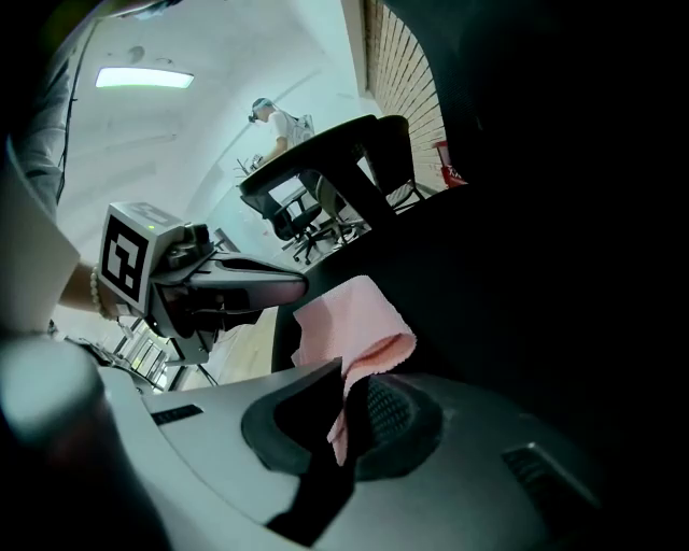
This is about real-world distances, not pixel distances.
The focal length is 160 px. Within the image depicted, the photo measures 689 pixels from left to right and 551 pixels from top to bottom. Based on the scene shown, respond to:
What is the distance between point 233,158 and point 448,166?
3.49m

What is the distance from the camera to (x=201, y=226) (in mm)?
127

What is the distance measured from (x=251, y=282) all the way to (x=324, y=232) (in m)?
2.19

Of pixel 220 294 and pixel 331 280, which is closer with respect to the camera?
pixel 220 294

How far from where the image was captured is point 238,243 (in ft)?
11.09

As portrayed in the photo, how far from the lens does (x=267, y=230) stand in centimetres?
313.8

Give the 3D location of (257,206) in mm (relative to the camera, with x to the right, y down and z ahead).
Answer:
(-1070, -832, 1710)

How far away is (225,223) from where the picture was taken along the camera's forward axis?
307.7cm

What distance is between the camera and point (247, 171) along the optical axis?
2370mm

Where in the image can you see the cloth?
(350, 322)

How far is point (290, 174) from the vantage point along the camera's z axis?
23.1cm

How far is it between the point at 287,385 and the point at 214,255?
6.28 inches

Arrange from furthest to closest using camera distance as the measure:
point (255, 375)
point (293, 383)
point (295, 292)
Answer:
point (255, 375) → point (295, 292) → point (293, 383)

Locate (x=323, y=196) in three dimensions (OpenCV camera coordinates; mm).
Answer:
(-98, -326, 624)

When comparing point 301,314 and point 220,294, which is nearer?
point 220,294

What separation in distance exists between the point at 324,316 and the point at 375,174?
0.57m

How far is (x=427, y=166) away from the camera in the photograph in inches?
50.61

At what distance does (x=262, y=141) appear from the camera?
2.07 m
